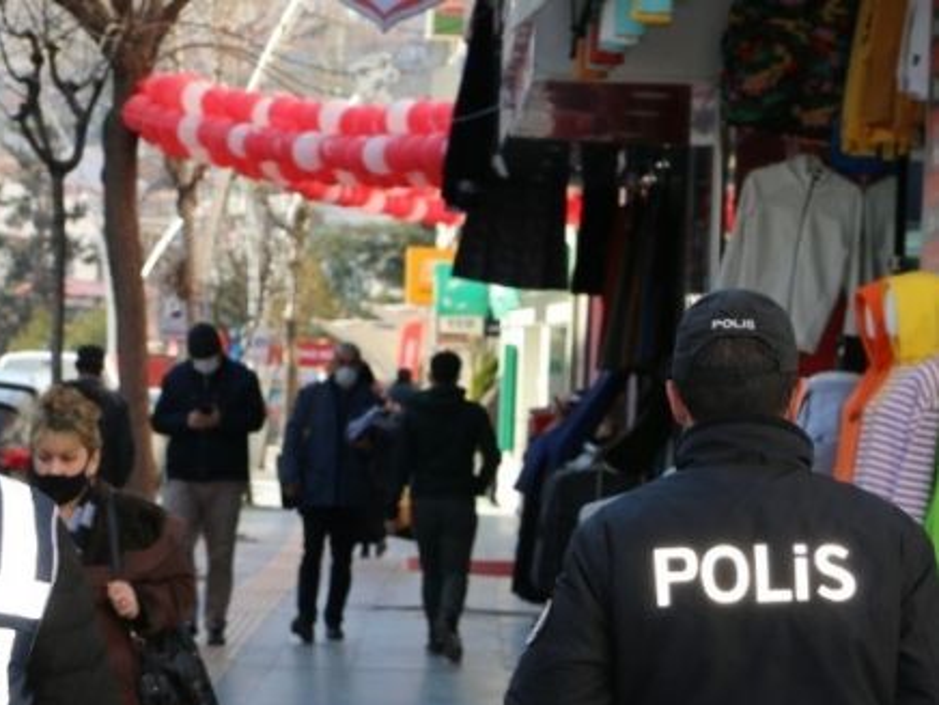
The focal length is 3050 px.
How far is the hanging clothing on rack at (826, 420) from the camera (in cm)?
972.7
